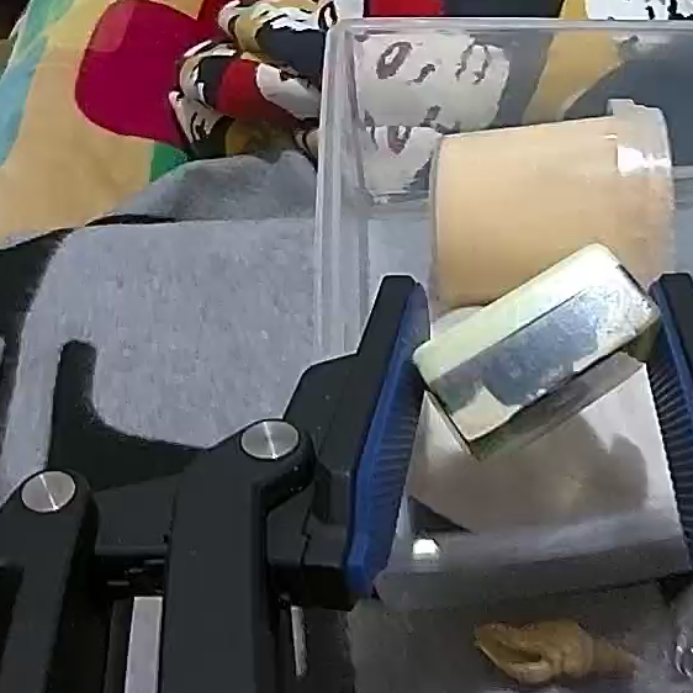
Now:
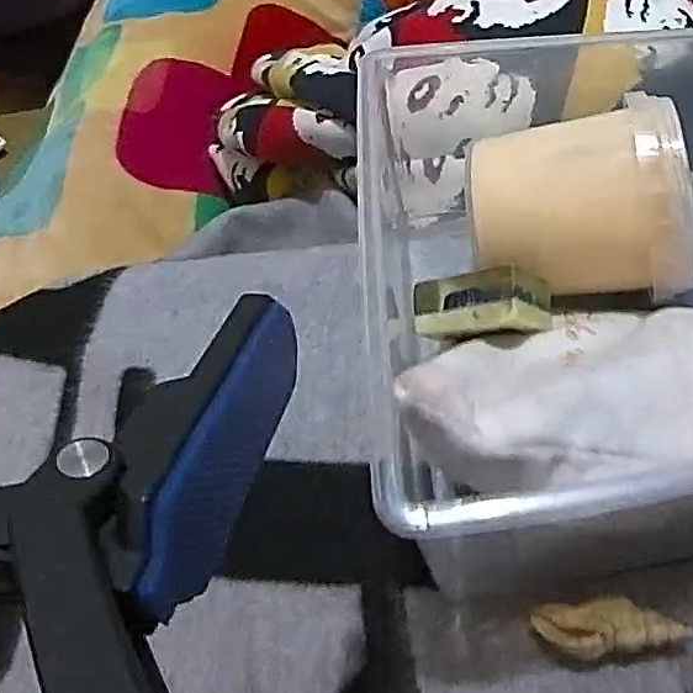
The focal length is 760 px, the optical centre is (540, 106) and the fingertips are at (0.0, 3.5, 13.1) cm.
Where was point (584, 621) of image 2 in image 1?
[530, 644]
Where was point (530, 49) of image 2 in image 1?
[508, 31]
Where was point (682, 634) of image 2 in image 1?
[630, 663]
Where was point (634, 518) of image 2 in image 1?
[592, 546]
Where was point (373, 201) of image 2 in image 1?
[333, 175]
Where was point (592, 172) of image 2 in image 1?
[572, 185]
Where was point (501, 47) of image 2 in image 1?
[477, 25]
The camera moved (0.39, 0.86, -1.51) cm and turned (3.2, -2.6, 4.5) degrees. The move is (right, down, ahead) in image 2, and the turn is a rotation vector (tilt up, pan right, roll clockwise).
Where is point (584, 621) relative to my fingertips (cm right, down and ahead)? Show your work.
In image 1: (530, 644)
Lens distortion: too large to triangulate
Depth ~ 15.6 cm
Right of the camera ~ 1.1 cm
Down from the camera ~ 12.8 cm
From the fingertips = (right, down, depth) - fingertips = (1.1, 12.8, 15.6) - (0.0, 3.5, 13.1) = (1.1, 9.3, 2.5) cm
Is that point where the fingertips would close? no
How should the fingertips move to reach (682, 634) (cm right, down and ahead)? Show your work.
In image 1: (630, 663)
Lens distortion: too large to triangulate
Depth ~ 15.3 cm
Right of the camera ~ 3.5 cm
Down from the camera ~ 13.1 cm
From the fingertips = (right, down, depth) - fingertips = (3.5, 13.1, 15.3) - (0.0, 3.5, 13.1) = (3.5, 9.6, 2.2) cm
Is that point where the fingertips would close? no
